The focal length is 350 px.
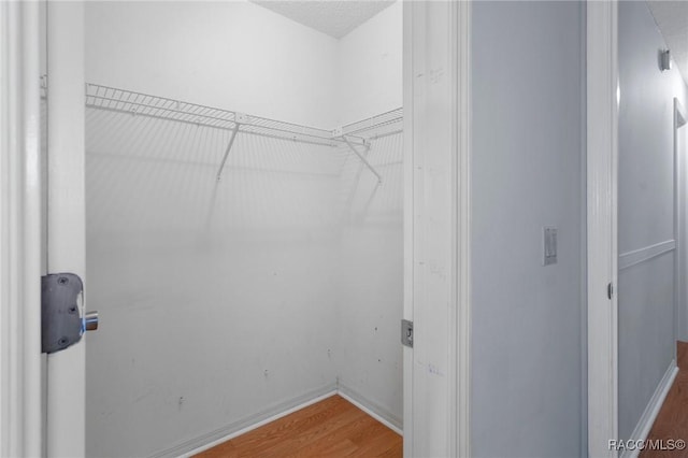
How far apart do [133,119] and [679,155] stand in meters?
3.88

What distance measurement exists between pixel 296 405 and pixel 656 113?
276 centimetres

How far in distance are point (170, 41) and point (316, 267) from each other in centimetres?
148

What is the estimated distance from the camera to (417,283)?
82 centimetres

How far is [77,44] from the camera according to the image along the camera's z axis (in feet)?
1.42

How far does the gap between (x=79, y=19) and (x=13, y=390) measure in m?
0.44

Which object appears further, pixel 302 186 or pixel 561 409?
pixel 302 186

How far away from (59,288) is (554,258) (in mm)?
1253

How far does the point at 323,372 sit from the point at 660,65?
2838mm

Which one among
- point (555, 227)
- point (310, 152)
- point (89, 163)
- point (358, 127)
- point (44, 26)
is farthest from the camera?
point (310, 152)

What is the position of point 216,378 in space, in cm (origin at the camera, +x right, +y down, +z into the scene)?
(-69, 81, 190)

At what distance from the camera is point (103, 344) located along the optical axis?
157 centimetres

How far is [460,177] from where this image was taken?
776 millimetres

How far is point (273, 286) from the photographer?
2121 millimetres

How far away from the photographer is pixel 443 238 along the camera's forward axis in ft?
2.53

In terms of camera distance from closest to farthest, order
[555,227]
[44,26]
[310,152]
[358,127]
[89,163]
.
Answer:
[44,26]
[555,227]
[89,163]
[358,127]
[310,152]

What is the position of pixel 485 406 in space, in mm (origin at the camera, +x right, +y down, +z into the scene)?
(355, 446, 881)

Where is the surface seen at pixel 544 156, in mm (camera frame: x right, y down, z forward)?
(637, -230, 1115)

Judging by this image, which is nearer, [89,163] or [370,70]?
[89,163]

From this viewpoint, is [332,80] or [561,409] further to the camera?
[332,80]

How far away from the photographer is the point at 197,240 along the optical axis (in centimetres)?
183

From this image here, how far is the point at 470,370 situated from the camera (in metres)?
0.81

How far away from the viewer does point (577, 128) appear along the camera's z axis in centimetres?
129
